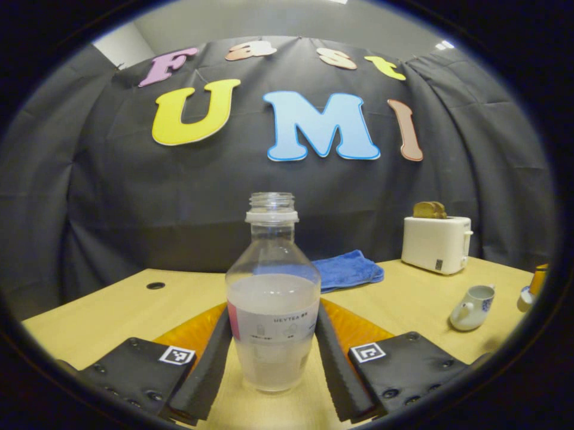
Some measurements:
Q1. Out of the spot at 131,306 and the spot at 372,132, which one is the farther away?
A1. The spot at 372,132

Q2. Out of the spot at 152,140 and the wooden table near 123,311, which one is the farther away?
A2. The spot at 152,140

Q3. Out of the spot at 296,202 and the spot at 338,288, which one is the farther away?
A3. The spot at 296,202

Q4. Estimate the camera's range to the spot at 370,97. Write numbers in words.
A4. Five hundred ninety-eight millimetres

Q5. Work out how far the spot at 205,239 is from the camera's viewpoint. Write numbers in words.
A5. Five hundred sixty millimetres

